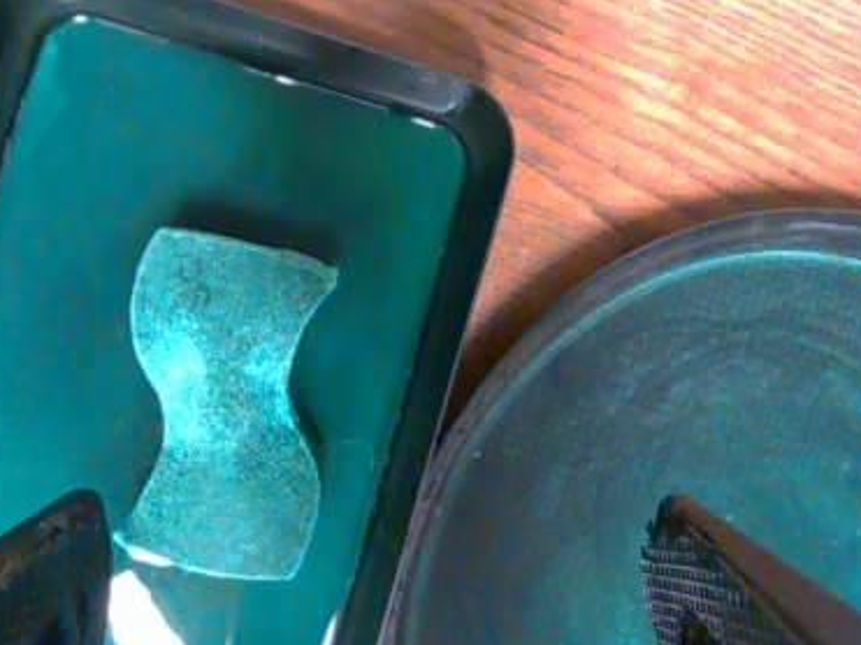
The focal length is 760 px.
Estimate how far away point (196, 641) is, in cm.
28.1
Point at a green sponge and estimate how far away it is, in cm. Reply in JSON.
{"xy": [226, 293], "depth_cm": 25.6}
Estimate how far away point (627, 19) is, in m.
0.321
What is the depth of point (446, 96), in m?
0.279
